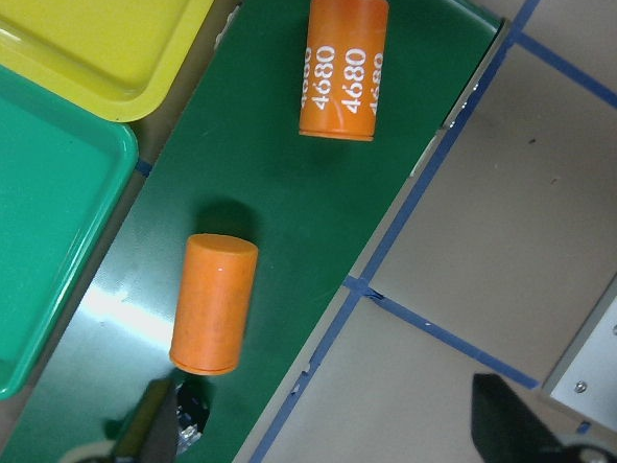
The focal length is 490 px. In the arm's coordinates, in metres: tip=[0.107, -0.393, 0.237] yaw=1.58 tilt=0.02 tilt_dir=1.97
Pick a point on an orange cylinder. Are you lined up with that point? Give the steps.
Orange cylinder: pixel (347, 19)
Going straight down, the gripper lands at: (298, 271)
Error right in the picture ≈ 0.027 m
Error up in the picture ≈ 0.152 m
Picture right, in the arm's axes = (cos(yaw), sin(yaw)) = (cos(1.58), sin(1.58)) = (-0.009, 1.000)
Picture up, in the arm's axes = (-sin(yaw), cos(yaw)) = (-1.000, -0.009)
Move = error right × picture right + error up × picture up = 0.027 × (-0.009, 1.000) + 0.152 × (-1.000, -0.009) = (-0.152, 0.026) m
Target = tip + move = (0.107, -0.393) + (-0.152, 0.026) = (-0.045, -0.367) m
Distance to move = √((-0.152)² + 0.026²) = 0.154 m
Lined up (within 0.02 m)? 0.154 ≥ 0.02, so no
